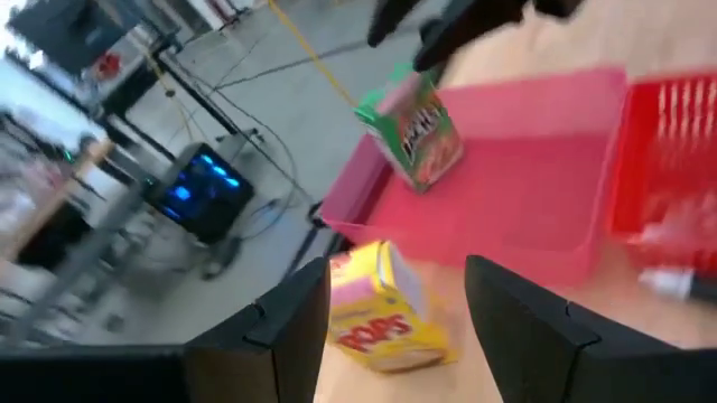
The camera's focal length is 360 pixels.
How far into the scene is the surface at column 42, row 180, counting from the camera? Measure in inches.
79.5
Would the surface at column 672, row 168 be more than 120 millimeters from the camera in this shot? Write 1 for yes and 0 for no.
1
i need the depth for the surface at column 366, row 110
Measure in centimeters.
35.1
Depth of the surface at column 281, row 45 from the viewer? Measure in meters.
4.278
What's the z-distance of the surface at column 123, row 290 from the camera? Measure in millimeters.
2746
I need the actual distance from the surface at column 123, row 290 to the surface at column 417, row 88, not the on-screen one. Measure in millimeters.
3134
